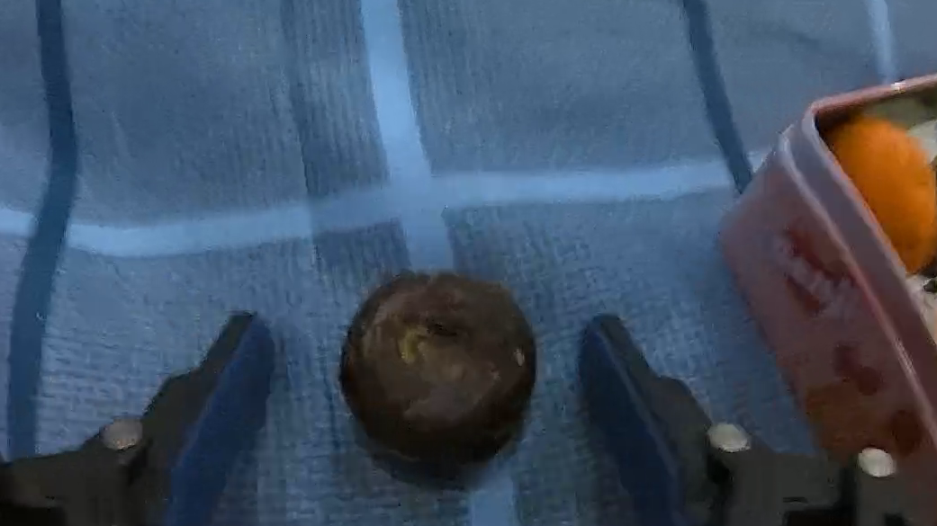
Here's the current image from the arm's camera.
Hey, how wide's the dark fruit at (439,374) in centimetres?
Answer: around 3.9 centimetres
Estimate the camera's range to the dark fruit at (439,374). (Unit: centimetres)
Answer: around 10.0 centimetres
